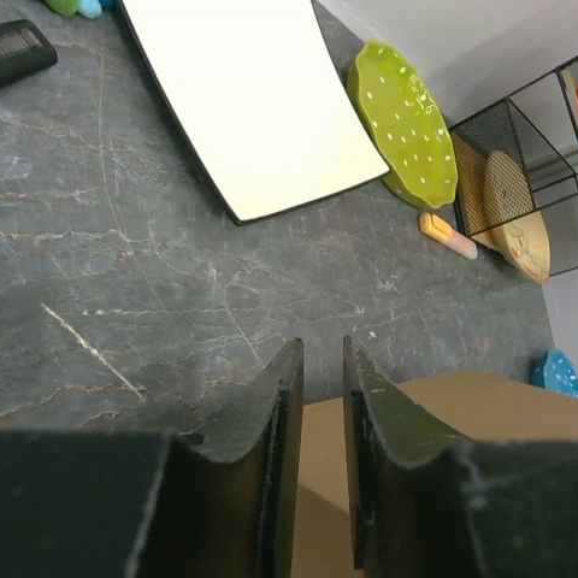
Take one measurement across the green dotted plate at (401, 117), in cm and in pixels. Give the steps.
True size: about 19.0 cm
Edges: (371, 42), (436, 207)
Size in pixels = sqrt((436 - 371)^2 + (207 - 42)^2) = 177 px
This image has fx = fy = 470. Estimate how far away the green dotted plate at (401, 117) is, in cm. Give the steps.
Distance from the camera = focal length * true size / size in pixels = 470 * 19.0 / 177 = 50.5 cm
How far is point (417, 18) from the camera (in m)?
0.549
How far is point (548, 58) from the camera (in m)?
0.628
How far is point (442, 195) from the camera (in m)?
0.547
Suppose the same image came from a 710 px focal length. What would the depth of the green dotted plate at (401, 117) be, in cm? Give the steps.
Distance from the camera = focal length * true size / size in pixels = 710 * 19.0 / 177 = 76.2 cm
